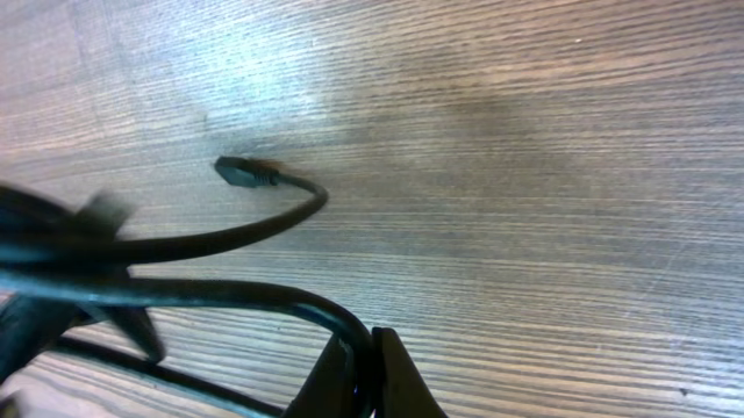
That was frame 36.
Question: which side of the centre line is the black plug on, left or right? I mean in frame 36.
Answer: left

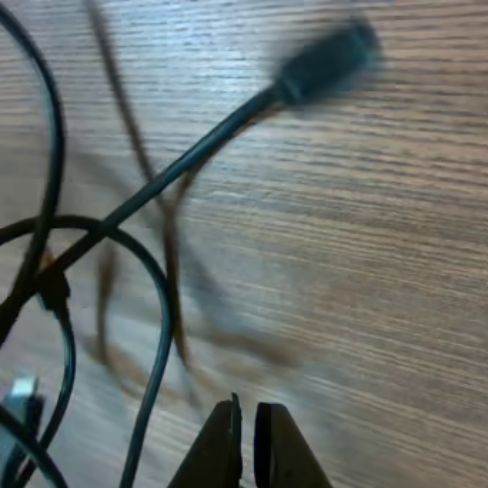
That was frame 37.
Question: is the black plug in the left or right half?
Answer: right

